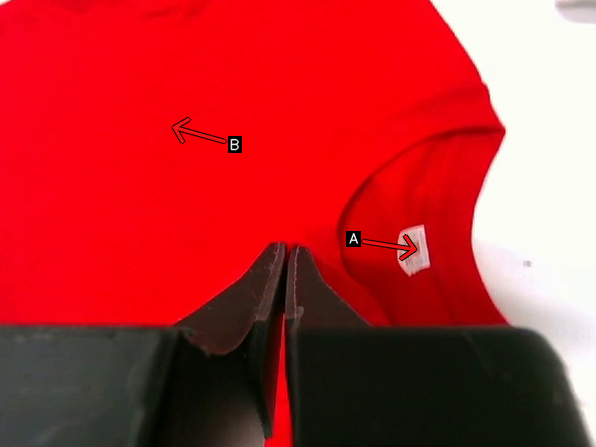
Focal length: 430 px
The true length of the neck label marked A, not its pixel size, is 2.8 centimeters.
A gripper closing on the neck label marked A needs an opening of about 2.0 centimeters.
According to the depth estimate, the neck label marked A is 26.8 centimeters from the camera.
